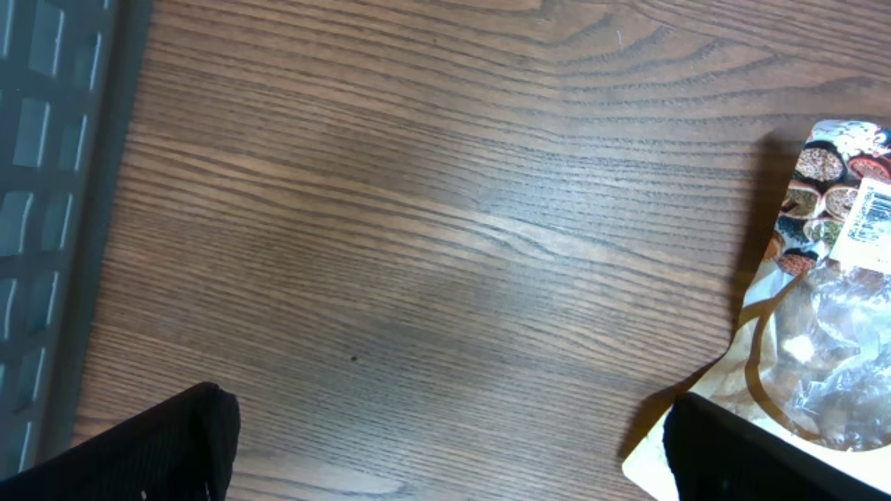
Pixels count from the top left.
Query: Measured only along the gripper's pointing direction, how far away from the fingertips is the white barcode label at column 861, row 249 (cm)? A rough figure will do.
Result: 11
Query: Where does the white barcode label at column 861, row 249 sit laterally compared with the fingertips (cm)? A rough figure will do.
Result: right by 19
